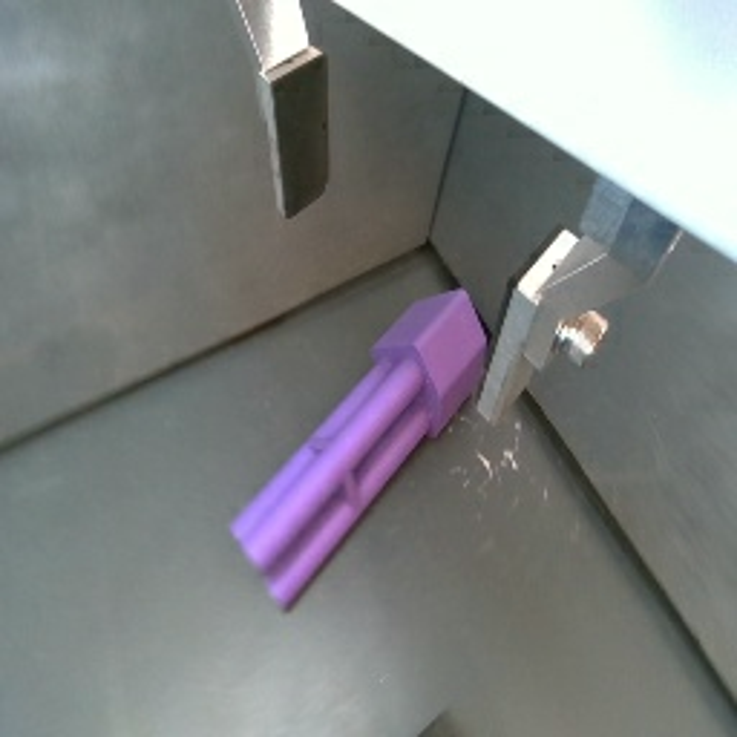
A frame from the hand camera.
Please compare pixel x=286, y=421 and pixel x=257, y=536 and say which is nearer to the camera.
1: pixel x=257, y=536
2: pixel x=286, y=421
1
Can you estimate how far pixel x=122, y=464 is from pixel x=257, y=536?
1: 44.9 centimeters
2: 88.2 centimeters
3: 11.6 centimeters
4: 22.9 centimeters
3
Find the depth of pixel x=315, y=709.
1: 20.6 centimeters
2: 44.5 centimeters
1
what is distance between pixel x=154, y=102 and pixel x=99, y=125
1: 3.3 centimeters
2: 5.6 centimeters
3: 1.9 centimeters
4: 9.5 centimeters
1
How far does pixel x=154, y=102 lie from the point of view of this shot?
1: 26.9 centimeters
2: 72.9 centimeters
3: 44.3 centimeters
1
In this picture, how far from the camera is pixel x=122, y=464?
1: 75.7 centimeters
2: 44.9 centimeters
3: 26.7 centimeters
3
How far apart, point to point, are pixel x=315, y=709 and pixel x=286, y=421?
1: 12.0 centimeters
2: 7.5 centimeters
1
